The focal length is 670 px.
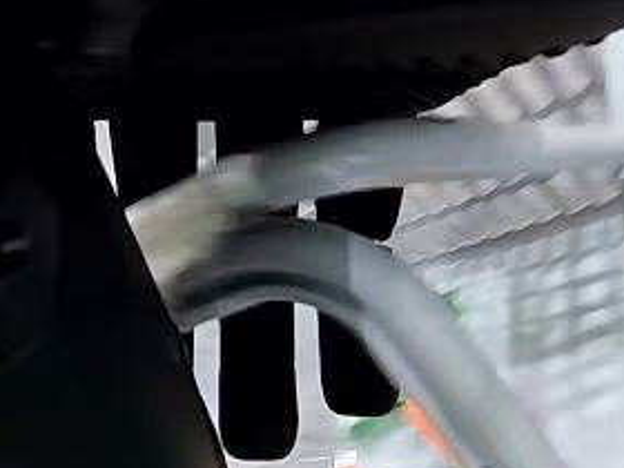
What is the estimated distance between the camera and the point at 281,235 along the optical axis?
8.8 centimetres

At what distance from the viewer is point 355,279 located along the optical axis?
90mm

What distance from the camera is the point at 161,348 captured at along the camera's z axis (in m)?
0.06

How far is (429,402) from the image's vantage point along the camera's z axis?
9.6cm

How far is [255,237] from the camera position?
3.39 inches

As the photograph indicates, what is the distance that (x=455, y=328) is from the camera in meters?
0.10

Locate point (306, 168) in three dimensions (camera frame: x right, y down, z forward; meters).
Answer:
(-0.001, -0.008, 0.088)

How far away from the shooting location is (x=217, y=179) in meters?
0.09

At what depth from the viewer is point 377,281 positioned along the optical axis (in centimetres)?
9.0

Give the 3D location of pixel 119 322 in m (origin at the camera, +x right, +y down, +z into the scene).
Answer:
(-0.016, 0.007, 0.054)

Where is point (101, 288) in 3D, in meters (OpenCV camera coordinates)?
(-0.017, 0.004, 0.052)

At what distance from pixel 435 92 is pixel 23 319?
5.0cm

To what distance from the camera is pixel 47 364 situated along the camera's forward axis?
0.162 ft
